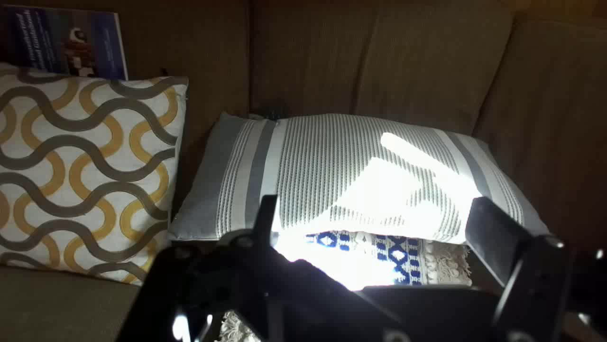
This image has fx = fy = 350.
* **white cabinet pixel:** white cabinet not found
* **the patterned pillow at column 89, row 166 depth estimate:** 70.3 centimeters
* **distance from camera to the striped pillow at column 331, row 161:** 58.8 centimeters
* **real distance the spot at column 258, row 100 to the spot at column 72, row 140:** 38.4 centimeters
